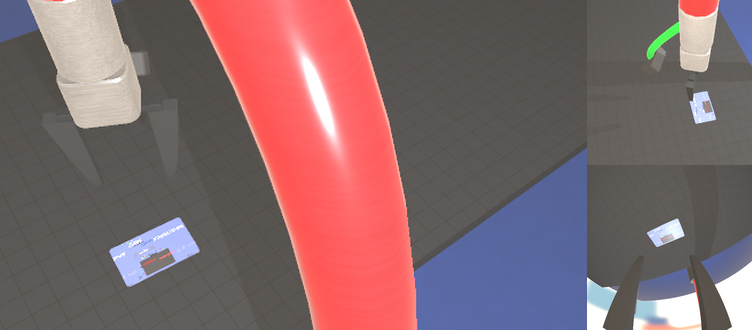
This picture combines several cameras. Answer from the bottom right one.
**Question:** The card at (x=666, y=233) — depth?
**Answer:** Approx. 7.4 in.

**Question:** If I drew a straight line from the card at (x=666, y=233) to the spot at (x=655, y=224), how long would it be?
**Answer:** Approx. 1.4 in.

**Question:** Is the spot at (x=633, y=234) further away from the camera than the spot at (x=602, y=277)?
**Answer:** No.

